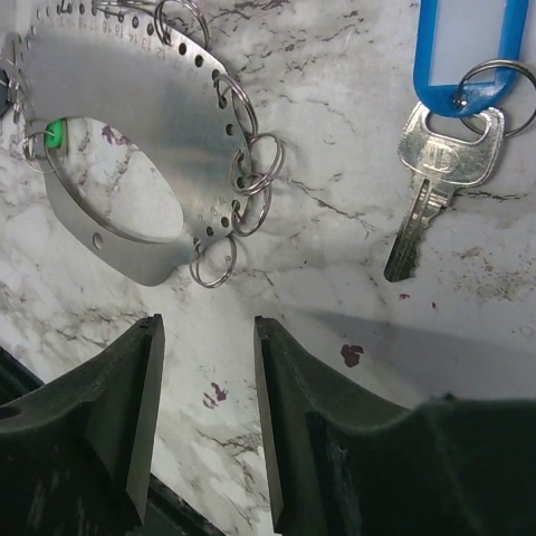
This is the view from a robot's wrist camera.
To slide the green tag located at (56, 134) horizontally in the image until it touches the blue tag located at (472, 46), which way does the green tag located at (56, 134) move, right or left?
right

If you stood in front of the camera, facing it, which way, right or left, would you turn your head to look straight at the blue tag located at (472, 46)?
left

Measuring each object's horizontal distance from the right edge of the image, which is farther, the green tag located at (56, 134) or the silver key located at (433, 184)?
the green tag

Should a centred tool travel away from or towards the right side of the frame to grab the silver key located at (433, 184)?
towards

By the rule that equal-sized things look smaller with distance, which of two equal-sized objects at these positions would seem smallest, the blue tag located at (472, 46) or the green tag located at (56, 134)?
the green tag

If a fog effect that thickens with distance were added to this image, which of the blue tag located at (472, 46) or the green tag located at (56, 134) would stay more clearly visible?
the blue tag

